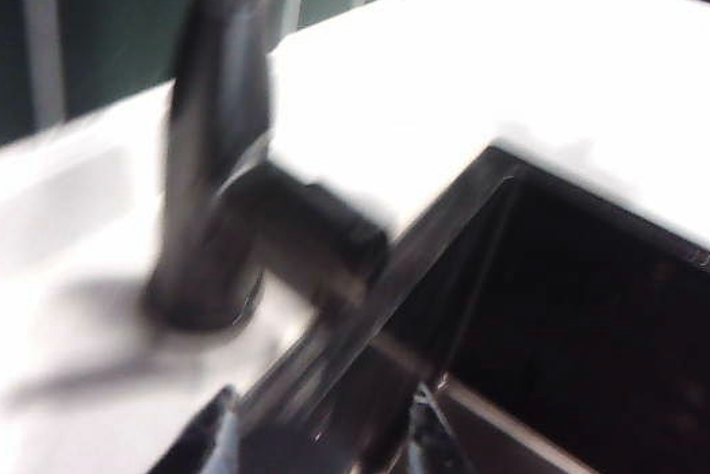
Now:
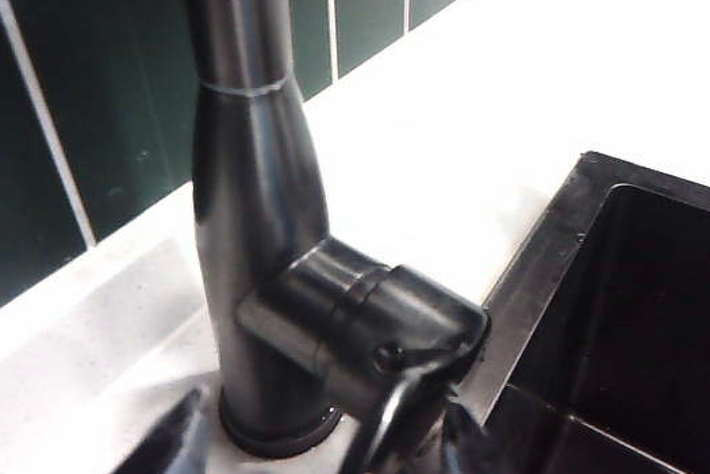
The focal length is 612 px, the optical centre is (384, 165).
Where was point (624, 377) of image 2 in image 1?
[494, 343]
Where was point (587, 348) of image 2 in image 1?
[467, 314]
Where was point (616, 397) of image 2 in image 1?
[484, 361]
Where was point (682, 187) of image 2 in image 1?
[562, 187]
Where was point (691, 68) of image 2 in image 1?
[593, 91]
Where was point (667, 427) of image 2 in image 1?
[523, 390]
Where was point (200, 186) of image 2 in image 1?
[176, 81]
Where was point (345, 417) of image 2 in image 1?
[256, 314]
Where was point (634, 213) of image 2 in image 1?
[524, 198]
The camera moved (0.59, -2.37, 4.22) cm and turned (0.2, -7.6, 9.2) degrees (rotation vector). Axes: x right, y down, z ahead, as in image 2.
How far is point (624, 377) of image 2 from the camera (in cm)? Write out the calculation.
Match in image 1: (494, 343)
Lens distortion: small
Corrected for the turn = (494, 343) rotated by (-0.2, 7.6, -9.2) degrees = (609, 325)
Parallax in y = 325 - 377 = -52 px
Pixels from centre = 325 - 165 = 160 px
Depth = (focal length × move down - pixels from centre × move ahead) / parallax = (612 × (-2.37) - 160 × 4.22) / (-52) = (-1450.44 - 675.2) / (-52) = -2125.64 / (-52) = 40.9 cm
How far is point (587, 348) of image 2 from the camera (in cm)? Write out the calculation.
Match in image 1: (467, 314)
Lens distortion: small
Corrected for the turn = (467, 314) rotated by (-0.2, 7.6, -9.2) degrees = (575, 298)
Parallax in y = 298 - 348 = -50 px
Pixels from centre = 298 - 165 = 133 px
Depth = (focal length × move down - pixels from centre × move ahead) / parallax = (612 × (-2.37) - 133 × 4.22) / (-50) = (-1450.44 - 561.26) / (-50) = -2011.7 / (-50) = 40.2 cm
